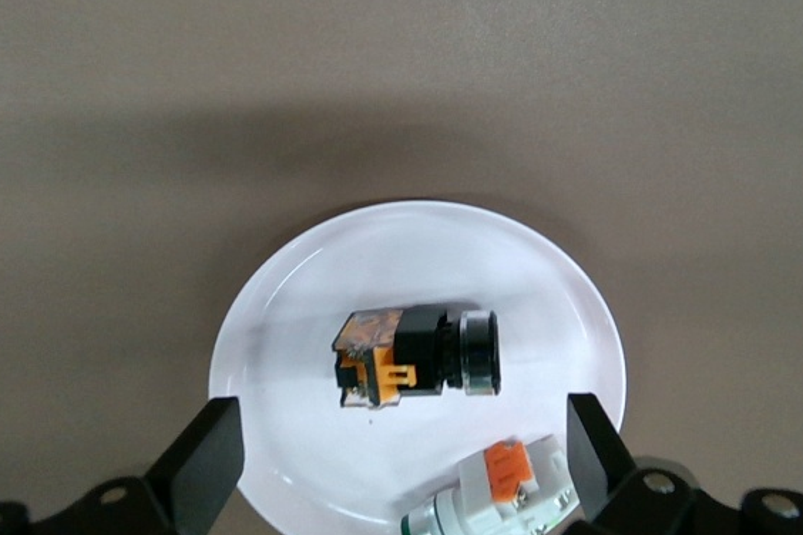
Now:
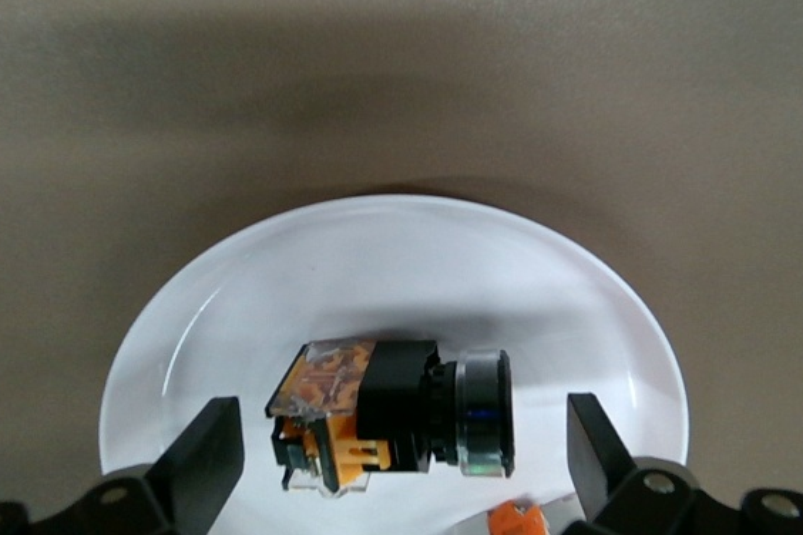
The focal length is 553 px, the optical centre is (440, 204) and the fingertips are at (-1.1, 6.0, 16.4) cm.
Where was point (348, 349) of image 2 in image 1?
[383, 315]
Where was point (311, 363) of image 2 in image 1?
[358, 322]
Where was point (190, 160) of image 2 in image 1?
[263, 189]
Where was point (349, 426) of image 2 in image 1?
[388, 356]
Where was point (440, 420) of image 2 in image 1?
[450, 353]
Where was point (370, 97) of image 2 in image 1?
[399, 140]
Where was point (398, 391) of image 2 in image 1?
[421, 333]
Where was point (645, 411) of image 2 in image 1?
[595, 365]
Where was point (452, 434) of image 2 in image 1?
[458, 364]
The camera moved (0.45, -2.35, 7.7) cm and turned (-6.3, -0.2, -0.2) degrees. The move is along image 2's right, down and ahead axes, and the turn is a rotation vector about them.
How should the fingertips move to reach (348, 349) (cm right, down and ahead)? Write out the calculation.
In image 1: (383, 315)
Lens distortion: small
With the camera's turn undone = (383, 315) rotated by (6.3, 0.2, 0.2) degrees = (386, 253)
Disparity in y = 253 - 349 = -96 px
Pixels from centre = 253 - 204 = 49 px
Depth = (focal length * move down - pixels from centre * move ahead) / disparity = (553 * (-2.35) - 49 * 7.7) / (-96) = (-1299.55 - 377.3) / (-96) = -1676.85 / (-96) = 17.5 cm
Right of the camera = (x - centre x) * depth / focal length = (348 - 440) * 17.5 / 553 = -2.9 cm
Down from the camera = (y - centre y) * depth / focal length = (349 - 204) * 17.5 / 553 = 4.6 cm
From the fingertips = (right, down, depth) - fingertips = (-2.9, 4.6, 17.5) - (-1.1, 6.0, 16.4) = (-1.8, -1.4, 1.1) cm
Between the fingers? maybe
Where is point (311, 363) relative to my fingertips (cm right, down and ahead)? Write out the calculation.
In image 1: (358, 322)
Lens distortion: small
With the camera's turn undone = (358, 322) rotated by (6.3, 0.2, 0.2) degrees = (361, 259)
Disparity in y = 259 - 363 = -104 px
Pixels from centre = 259 - 204 = 55 px
Depth = (focal length * move down - pixels from centre * move ahead) / disparity = (553 * (-2.35) - 55 * 7.7) / (-104) = (-1299.55 - 423.5) / (-104) = -1723.05 / (-104) = 16.6 cm
Right of the camera = (x - centre x) * depth / focal length = (311 - 440) * 16.6 / 553 = -3.9 cm
Down from the camera = (y - centre y) * depth / focal length = (363 - 204) * 16.6 / 553 = 4.8 cm
From the fingertips = (right, down, depth) - fingertips = (-3.9, 4.8, 16.6) - (-1.1, 6.0, 16.4) = (-2.8, -1.2, 0.2) cm
Between the fingers? maybe
